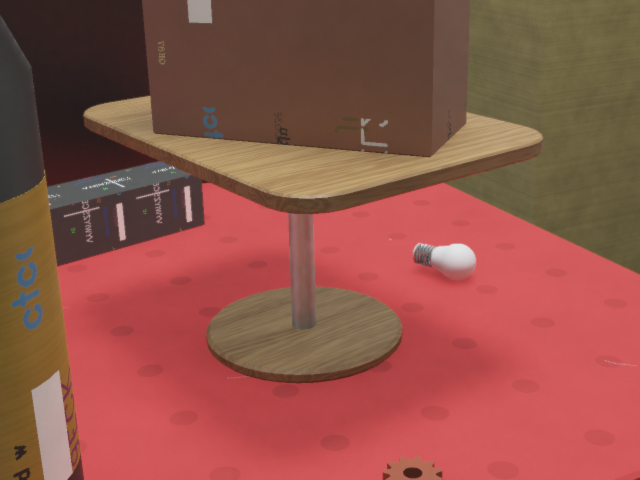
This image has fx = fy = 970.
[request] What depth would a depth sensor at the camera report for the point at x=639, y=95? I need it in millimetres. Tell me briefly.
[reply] Estimated at 2311 millimeters.
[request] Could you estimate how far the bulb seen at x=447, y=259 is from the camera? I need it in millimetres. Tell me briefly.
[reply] Roughly 606 millimeters.
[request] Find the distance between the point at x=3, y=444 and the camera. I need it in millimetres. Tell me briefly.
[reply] Estimated at 325 millimeters.
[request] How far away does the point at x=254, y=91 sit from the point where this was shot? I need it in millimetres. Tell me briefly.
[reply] 454 millimeters, roughly.
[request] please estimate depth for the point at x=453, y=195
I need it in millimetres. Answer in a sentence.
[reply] The camera is 776 millimeters from the point at x=453, y=195.
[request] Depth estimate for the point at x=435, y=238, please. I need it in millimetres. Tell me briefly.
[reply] Maybe 687 millimeters.
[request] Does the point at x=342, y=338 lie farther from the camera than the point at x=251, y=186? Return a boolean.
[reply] true
